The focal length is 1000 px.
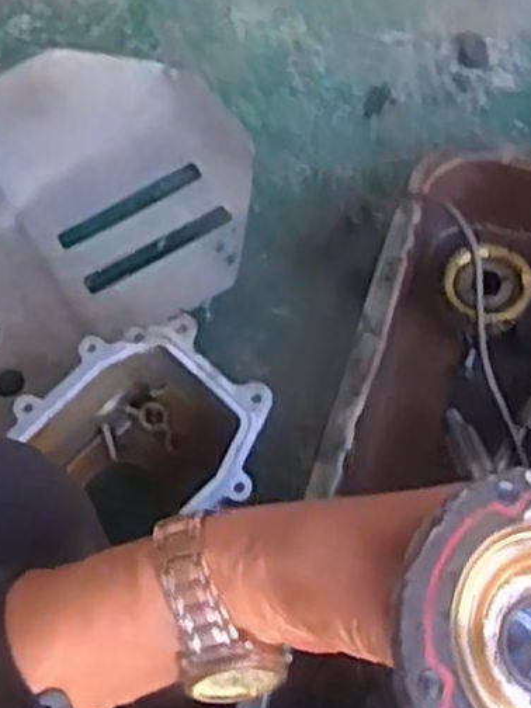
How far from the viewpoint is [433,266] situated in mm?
934

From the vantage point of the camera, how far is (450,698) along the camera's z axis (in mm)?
302

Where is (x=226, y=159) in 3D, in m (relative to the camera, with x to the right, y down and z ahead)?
(-0.035, -0.186, 0.979)

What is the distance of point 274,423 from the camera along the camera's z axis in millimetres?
906

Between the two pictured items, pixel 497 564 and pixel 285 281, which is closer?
pixel 497 564

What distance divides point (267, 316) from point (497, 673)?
64.4 cm

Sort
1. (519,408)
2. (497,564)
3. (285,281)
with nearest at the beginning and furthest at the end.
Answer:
(497,564), (519,408), (285,281)

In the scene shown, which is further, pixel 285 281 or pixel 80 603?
pixel 285 281

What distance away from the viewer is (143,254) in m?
0.94

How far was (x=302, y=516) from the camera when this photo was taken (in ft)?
1.15

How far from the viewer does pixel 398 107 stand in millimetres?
1058

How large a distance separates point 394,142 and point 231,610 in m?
0.75

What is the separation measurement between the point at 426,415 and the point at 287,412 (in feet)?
0.42

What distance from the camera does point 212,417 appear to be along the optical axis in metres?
0.85

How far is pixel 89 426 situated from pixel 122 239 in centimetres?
19.8

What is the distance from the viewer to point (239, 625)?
14.24 inches

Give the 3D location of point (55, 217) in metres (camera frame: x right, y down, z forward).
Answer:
(-0.199, -0.130, 0.986)

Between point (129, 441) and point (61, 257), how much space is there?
20.2cm

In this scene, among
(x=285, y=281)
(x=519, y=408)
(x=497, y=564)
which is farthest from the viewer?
(x=285, y=281)

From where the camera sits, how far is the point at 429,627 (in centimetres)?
30.9

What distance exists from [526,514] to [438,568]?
0.04 metres

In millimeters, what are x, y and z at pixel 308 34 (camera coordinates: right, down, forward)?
(48, -345, 1103)
